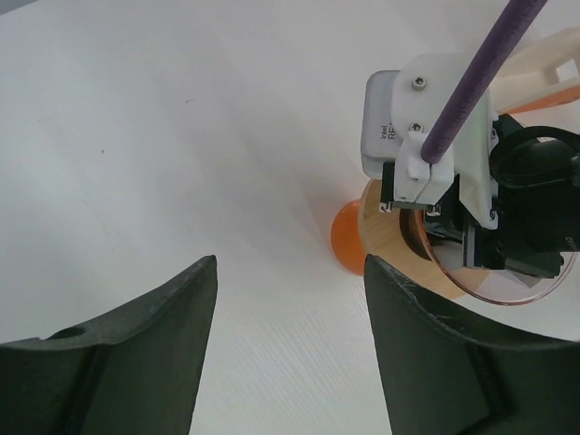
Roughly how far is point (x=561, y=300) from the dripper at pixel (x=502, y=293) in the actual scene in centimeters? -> Approximately 33.6cm.
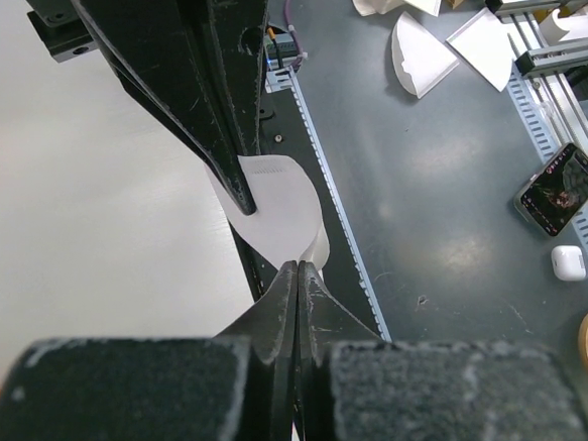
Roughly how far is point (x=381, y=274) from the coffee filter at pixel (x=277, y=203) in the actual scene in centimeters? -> Approximately 34.9cm.
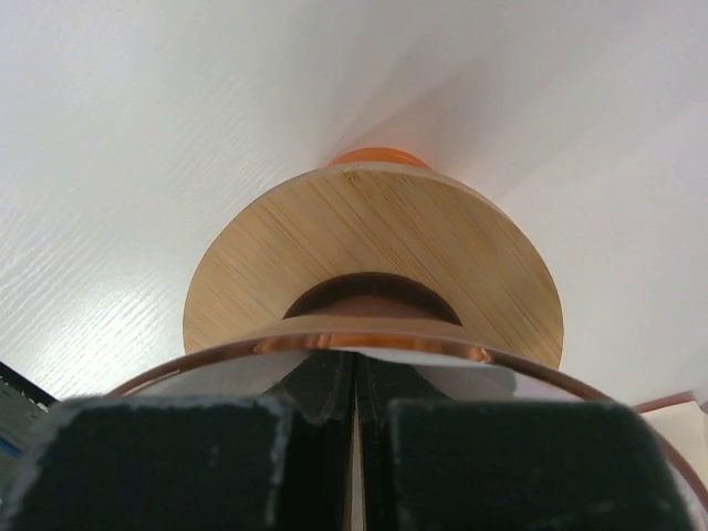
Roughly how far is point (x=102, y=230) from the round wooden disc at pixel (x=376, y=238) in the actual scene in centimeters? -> Approximately 22.8cm.
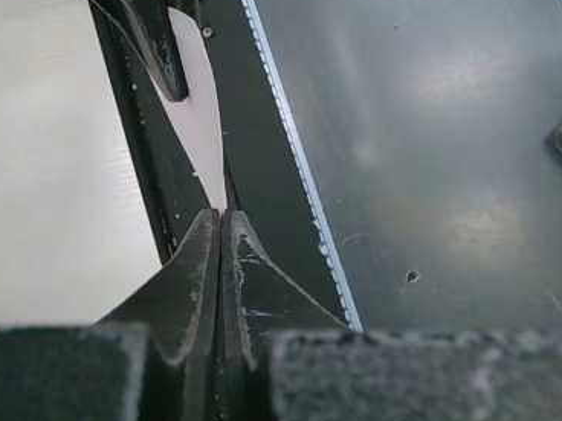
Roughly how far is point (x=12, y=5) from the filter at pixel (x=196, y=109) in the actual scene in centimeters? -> Approximately 38.2cm.
